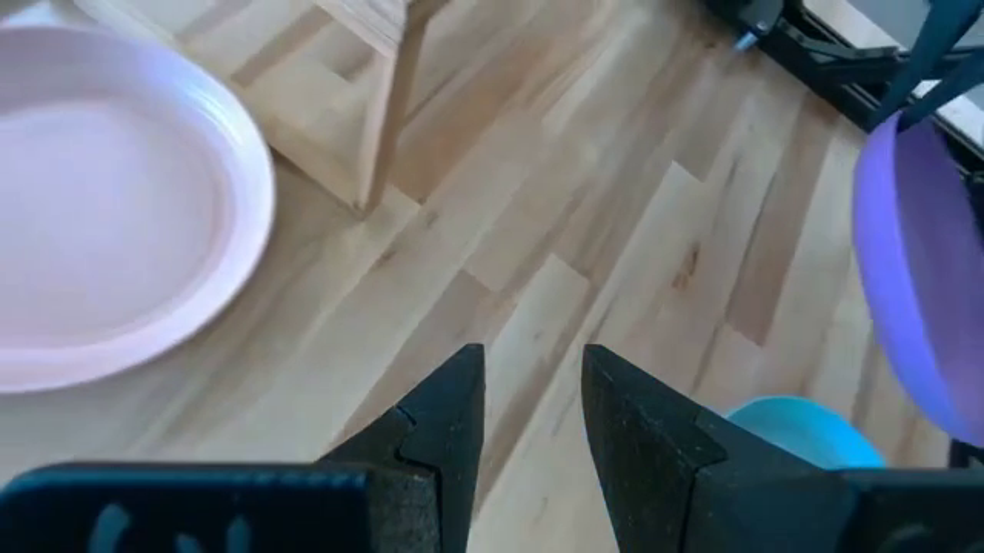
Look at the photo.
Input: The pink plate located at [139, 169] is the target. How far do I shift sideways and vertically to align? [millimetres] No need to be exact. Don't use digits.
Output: Two hundred twelve millimetres left, twenty millimetres up.
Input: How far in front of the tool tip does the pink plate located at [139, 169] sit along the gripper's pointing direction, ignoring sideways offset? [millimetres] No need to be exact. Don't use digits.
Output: One hundred eighty-six millimetres.
